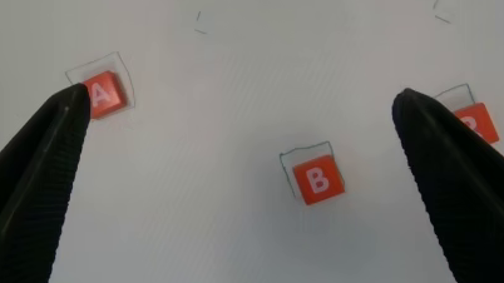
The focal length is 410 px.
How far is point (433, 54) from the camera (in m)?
0.31
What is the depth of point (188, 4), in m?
0.33
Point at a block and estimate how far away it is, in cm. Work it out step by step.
Position in the image: (319, 178)
Edges: (299, 186), (339, 172)
Size in pixels = √((339 - 299)² + (186 - 172)²) = 42 px
True size ≈ 3.1 cm
Distance = focal length · true size / size in pixels = 410 · 3.1 / 42 = 30.3 cm
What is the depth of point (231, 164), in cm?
31.9
